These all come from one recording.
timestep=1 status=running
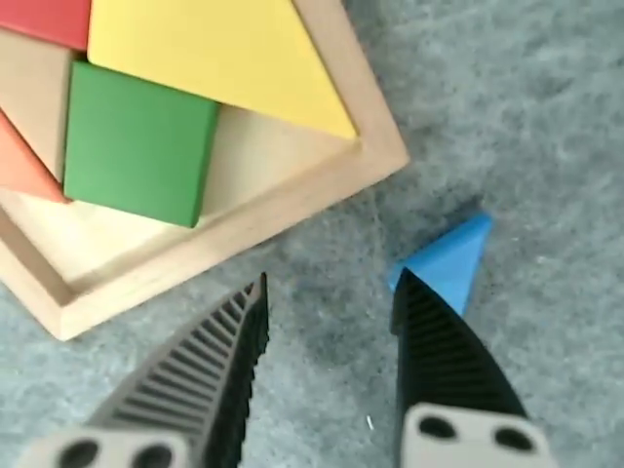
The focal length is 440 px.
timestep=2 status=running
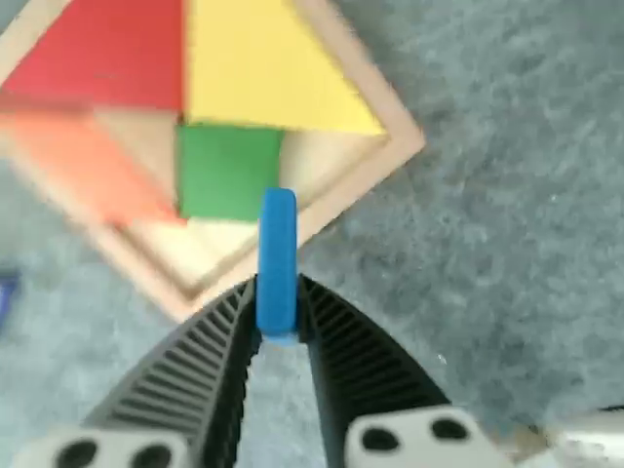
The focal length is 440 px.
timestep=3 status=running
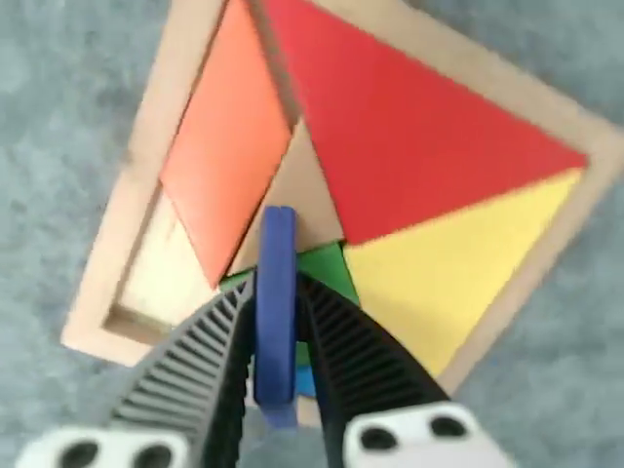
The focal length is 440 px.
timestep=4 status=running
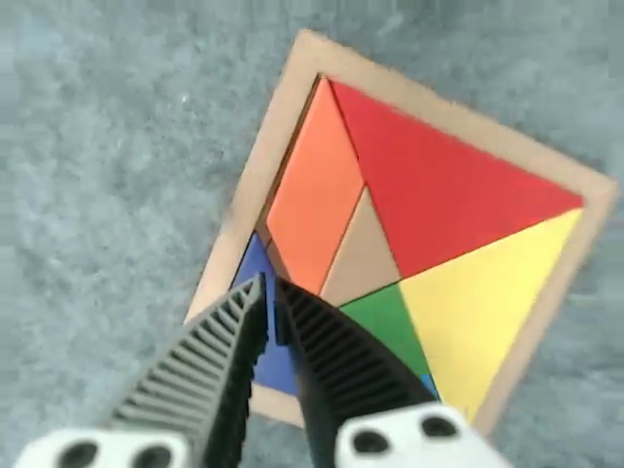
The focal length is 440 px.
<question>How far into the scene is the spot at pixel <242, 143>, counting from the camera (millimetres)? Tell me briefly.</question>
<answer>It's about 149mm away.</answer>
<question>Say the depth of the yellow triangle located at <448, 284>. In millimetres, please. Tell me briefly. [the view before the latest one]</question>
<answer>That's 135mm.</answer>
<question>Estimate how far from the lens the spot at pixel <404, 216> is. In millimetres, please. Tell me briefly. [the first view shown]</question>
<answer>The camera is 135mm from the spot at pixel <404, 216>.</answer>
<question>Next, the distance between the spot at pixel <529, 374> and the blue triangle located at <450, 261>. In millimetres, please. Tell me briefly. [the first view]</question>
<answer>About 61mm.</answer>
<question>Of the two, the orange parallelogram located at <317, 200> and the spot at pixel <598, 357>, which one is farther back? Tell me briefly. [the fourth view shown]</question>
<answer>Looks like the spot at pixel <598, 357>.</answer>
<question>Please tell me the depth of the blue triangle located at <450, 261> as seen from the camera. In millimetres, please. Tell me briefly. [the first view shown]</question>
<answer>Roughly 131mm from the viewpoint.</answer>
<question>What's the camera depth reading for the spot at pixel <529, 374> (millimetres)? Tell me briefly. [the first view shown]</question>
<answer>Close to 157mm.</answer>
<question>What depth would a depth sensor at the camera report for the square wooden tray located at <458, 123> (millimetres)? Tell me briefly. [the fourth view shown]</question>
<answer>152mm, roughly.</answer>
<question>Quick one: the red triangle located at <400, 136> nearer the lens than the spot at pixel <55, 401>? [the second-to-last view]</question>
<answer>Yep.</answer>
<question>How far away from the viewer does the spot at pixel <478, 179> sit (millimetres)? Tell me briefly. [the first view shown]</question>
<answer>Roughly 130mm from the viewpoint.</answer>
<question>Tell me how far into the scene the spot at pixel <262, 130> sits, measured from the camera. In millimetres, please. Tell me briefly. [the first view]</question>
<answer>The depth is 124mm.</answer>
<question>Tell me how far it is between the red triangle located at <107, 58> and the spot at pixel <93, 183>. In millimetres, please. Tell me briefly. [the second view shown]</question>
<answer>47mm or so.</answer>
